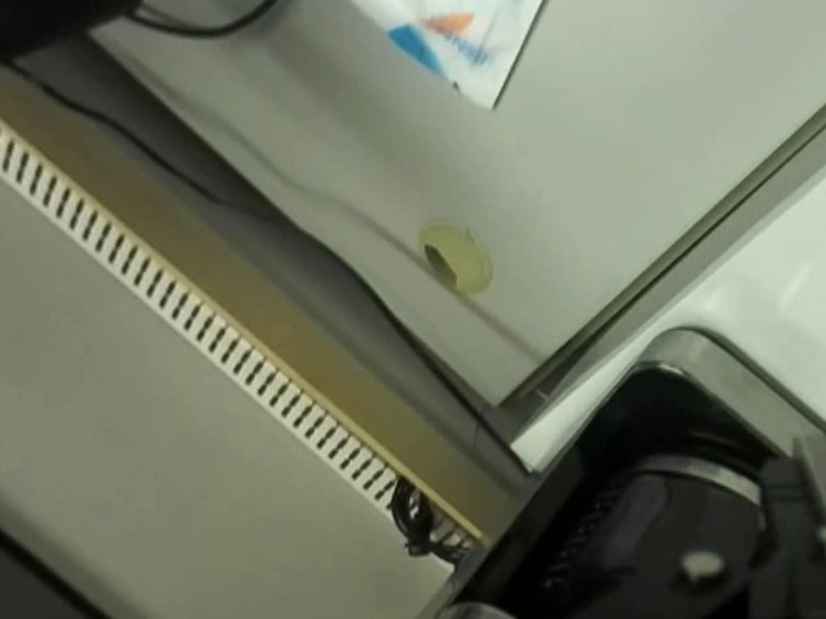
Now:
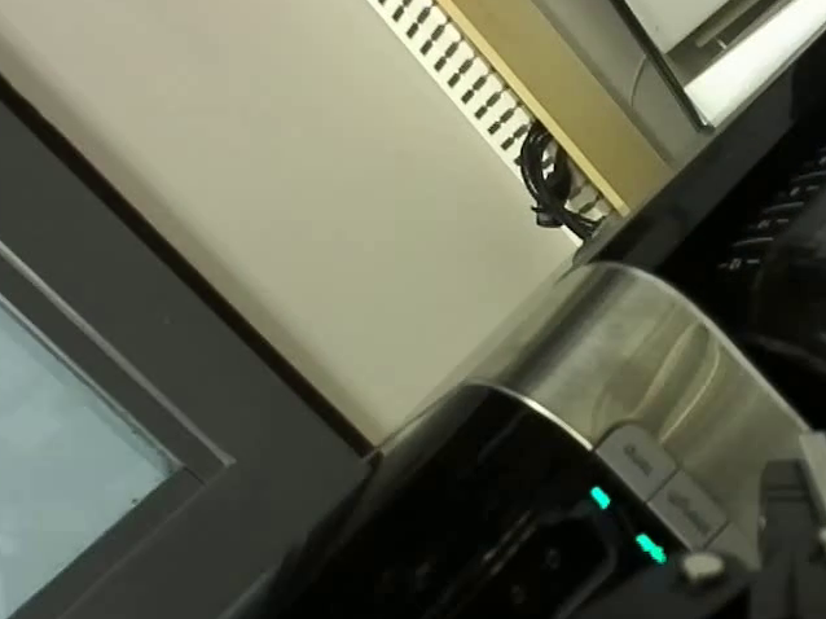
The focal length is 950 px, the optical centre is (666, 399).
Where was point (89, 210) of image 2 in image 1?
[50, 606]
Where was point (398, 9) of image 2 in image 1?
[285, 410]
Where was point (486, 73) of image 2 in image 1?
[358, 446]
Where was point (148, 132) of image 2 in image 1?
[95, 537]
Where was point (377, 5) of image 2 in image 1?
[269, 409]
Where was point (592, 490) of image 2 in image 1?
out of view
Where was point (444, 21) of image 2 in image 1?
[323, 415]
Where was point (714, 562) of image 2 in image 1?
on the gripper
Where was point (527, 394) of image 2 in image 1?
out of view
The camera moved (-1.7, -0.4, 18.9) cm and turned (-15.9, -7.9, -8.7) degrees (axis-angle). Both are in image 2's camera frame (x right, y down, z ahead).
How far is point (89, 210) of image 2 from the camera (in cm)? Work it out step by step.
In image 1: (50, 606)
Lens distortion: small
Corrected for the turn = (50, 606) rotated by (15.9, 7.9, 8.7) degrees = (223, 256)
Disparity in x = 223 - 89 = 134 px
Pixels from centre = 223 - 666 = -443 px
Depth = (focal length * move right - pixels from centre * move ahead) / disparity = (950 * (-1.7) - (-443) * 18.9) / 134 = (-1615 - (-8372.7)) / 134 = 6757.7 / 134 = 50.4 cm
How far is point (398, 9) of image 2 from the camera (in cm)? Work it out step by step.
In image 1: (285, 410)
Lens distortion: small
Corrected for the turn = (285, 410) rotated by (15.9, 7.9, 8.7) degrees = (440, 97)
Disparity in y = 97 - 9 = 88 px
Pixels from centre = 97 - 399 = -302 px
Depth = (focal length * move down - pixels from centre * move ahead) / disparity = (950 * (-0.4) - (-302) * 18.9) / 88 = (-380 - (-5707.8)) / 88 = 5327.8 / 88 = 60.5 cm
